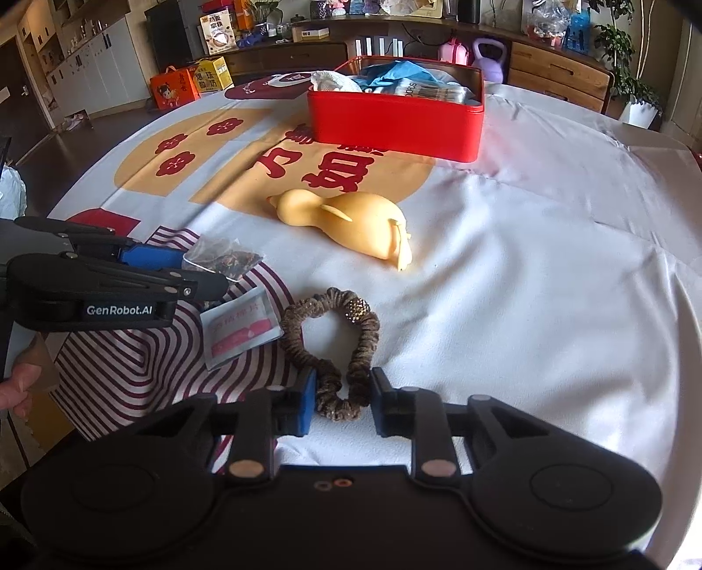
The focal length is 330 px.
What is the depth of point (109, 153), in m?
0.441
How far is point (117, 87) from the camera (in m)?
2.116
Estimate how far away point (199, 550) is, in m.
0.035
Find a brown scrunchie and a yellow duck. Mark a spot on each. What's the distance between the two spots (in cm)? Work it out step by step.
Brown scrunchie: pixel (347, 303), depth ≈ 19.1 cm
Yellow duck: pixel (364, 222), depth ≈ 20.5 cm
Gap across the image ≈ 5.3 cm
Depth gap = 20.5 - 19.1 = 1.4 cm
Straight-line distance = sqrt(gap across the image^2 + depth gap^2) = sqrt(5.3^2 + 1.4^2) = 5.5 cm
